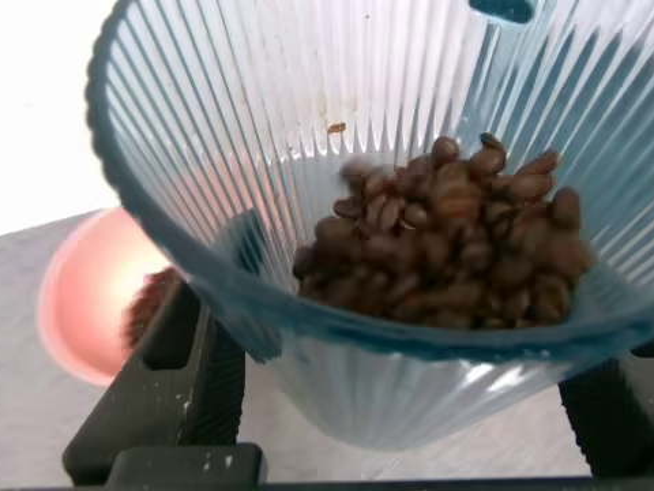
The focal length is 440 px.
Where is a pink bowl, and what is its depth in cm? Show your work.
Pixel: (82, 292)
Edges: (48, 268), (128, 306)
Size in pixels = sqrt((128 - 48)^2 + (306 - 268)^2) = 89 px
Real size: about 6.3 cm
Depth = focal length * real size / size in pixels = 440 * 6.3 / 89 = 31.1 cm
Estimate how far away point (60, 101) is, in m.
0.336
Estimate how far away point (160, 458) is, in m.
0.061
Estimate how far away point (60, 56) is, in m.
0.310
